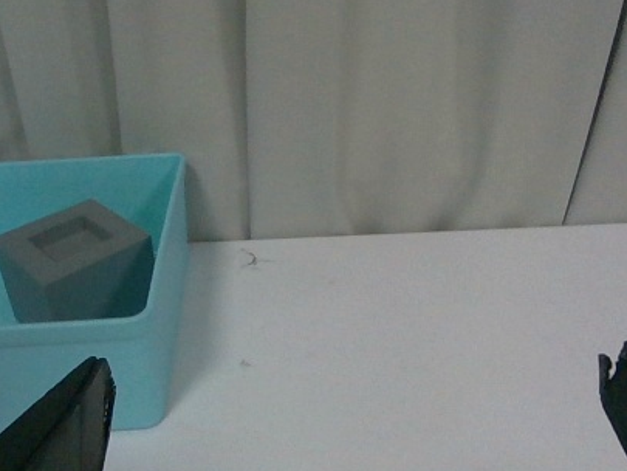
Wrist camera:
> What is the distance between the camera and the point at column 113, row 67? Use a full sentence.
In camera coordinates, the point at column 113, row 67 has a depth of 50.4 centimetres.
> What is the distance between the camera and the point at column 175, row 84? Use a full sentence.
In camera coordinates, the point at column 175, row 84 has a depth of 52.0 centimetres.
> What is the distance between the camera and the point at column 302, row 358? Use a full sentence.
In camera coordinates, the point at column 302, row 358 has a depth of 47.9 centimetres.
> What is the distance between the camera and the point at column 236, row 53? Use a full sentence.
In camera coordinates, the point at column 236, row 53 has a depth of 51.5 centimetres.
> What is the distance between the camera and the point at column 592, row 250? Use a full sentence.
In camera coordinates, the point at column 592, row 250 has a depth of 60.9 centimetres.
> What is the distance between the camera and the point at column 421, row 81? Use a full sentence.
In camera coordinates, the point at column 421, row 81 has a depth of 54.0 centimetres.
